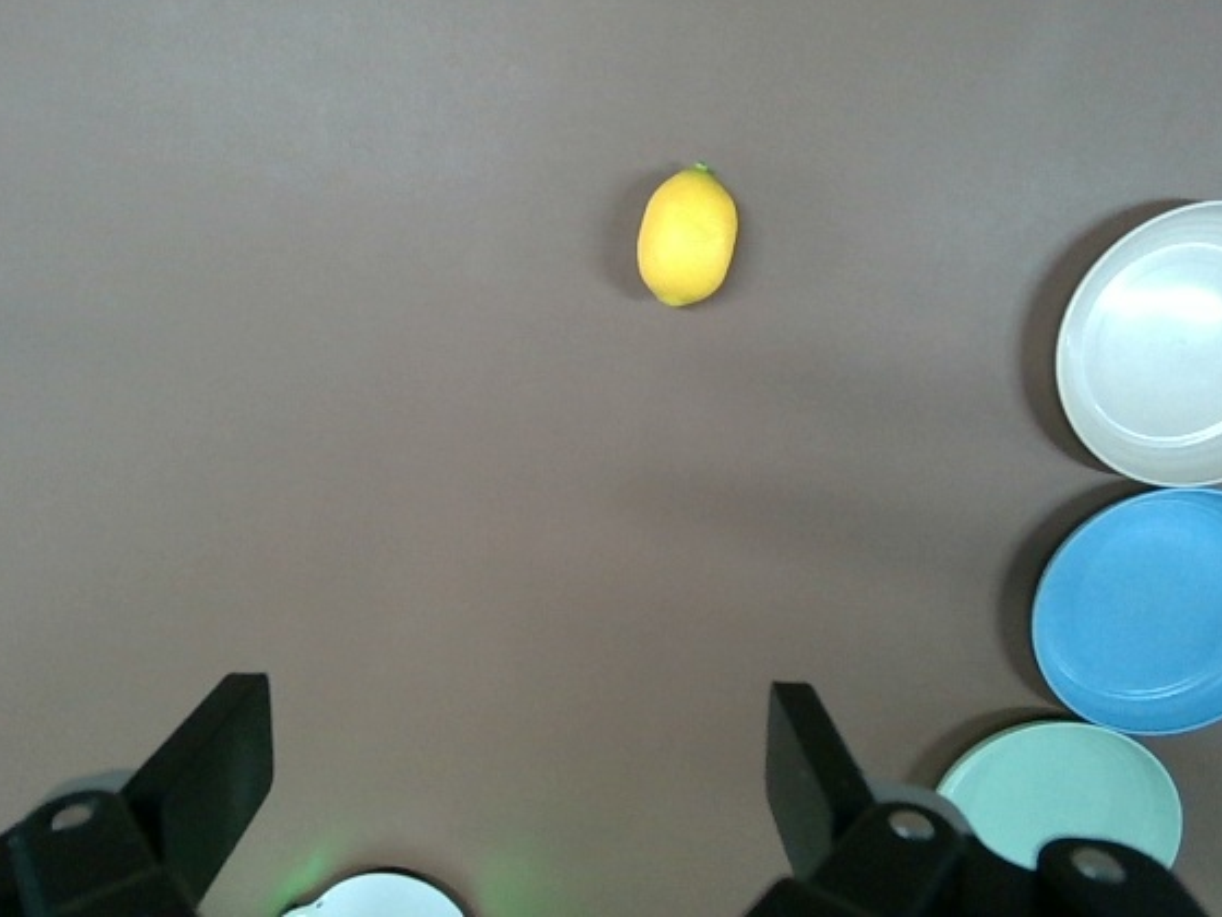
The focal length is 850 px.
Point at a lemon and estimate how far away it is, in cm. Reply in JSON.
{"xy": [686, 245], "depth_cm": 53.6}
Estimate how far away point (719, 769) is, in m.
0.681
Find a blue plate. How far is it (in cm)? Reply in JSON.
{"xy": [1151, 599], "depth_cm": 63.6}
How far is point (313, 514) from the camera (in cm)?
64.0
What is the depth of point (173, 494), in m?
0.639
